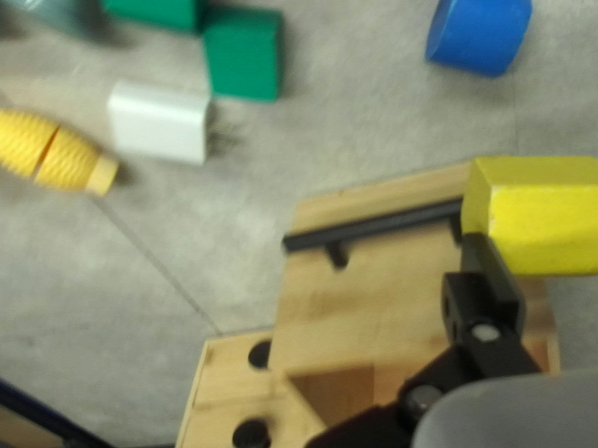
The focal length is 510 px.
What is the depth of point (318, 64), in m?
0.291
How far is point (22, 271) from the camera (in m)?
0.454
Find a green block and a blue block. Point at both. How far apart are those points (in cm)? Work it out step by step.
Green block: pixel (242, 29), depth ≈ 25.0 cm
Blue block: pixel (477, 33), depth ≈ 24.6 cm
Difference in the image plane ≈ 11.4 cm
Depth difference = 25.0 − 24.6 = 0.4 cm
Total distance = √(difference in the image plane² + depth difference²) = √(11.4² + 0.4²) = 11.4 cm
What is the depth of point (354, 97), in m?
0.309
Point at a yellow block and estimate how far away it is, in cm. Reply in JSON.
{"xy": [546, 202], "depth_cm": 14.1}
